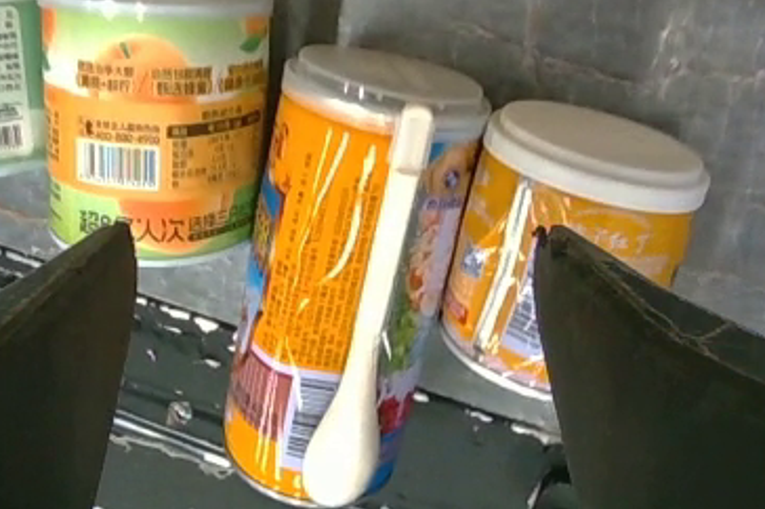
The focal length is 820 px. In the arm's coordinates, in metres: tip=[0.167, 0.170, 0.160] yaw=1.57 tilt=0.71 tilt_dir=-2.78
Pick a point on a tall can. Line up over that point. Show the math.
Tall can: pixel (345, 95)
Where the gripper would land: (423, 156)
Gap right in the picture ≈ -0.023 m
Gap up in the picture ≈ 0.015 m
Picture right, in the arm's axes = (cos(yaw), sin(yaw)) = (cos(1.57), sin(1.57)) = (0.001, 1.000)
Picture up, in the arm's axes = (-sin(yaw), cos(yaw)) = (-1.000, 0.001)
Move = gap right × picture right + gap up × picture up = -0.023 × (0.001, 1.000) + 0.015 × (-1.000, 0.001) = (-0.015, -0.023) m
Target = tip + move = (0.167, 0.170) + (-0.015, -0.023) = (0.152, 0.147) m
Distance to move = √((-0.015)² + (-0.023)²) = 0.027 m
Lined up already (within 0.02 m)? 0.027 ≥ 0.02, so no
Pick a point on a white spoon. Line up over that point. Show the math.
White spoon: pixel (339, 463)
Where the gripper would land: (423, 156)
Gap right in the picture ≈ -0.024 m
Gap up in the picture ≈ -0.102 m
Picture right, in the arm's axes = (cos(yaw), sin(yaw)) = (cos(1.57), sin(1.57)) = (0.001, 1.000)
Picture up, in the arm's axes = (-sin(yaw), cos(yaw)) = (-1.000, 0.001)
Move = gap right × picture right + gap up × picture up = -0.024 × (0.001, 1.000) + (-0.102) × (-1.000, 0.001) = (0.102, -0.024) m
Target = tip + move = (0.167, 0.170) + (0.102, -0.024) = (0.269, 0.146) m
Distance to move = √(0.102² + (-0.024)²) = 0.105 m
Lined up already (within 0.02 m)? 0.105 ≥ 0.02, so no
